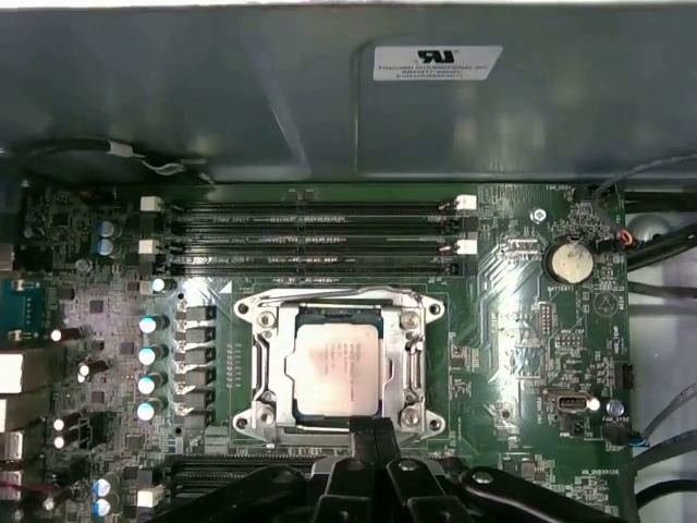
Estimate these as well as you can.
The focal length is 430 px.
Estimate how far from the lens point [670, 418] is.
22.1 centimeters
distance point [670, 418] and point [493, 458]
9.8 centimeters
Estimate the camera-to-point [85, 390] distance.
21.3 centimeters
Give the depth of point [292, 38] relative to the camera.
9.8 centimeters
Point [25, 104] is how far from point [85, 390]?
14.1 centimeters
